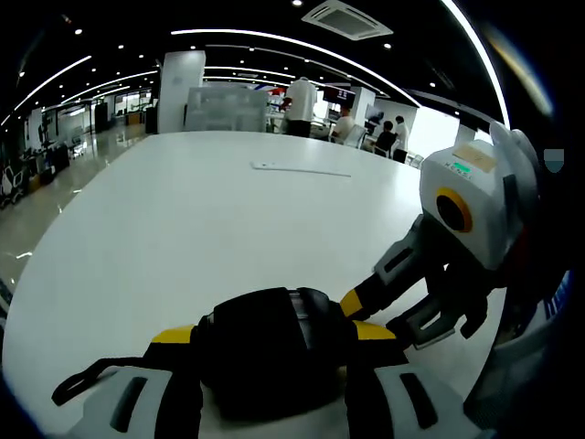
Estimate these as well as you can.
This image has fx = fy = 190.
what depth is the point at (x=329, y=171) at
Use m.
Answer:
0.464 metres
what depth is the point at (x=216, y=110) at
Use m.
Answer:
0.997 metres
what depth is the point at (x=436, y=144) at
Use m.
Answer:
4.026 metres
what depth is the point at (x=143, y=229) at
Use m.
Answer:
0.208 metres
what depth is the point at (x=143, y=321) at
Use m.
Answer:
0.122 metres
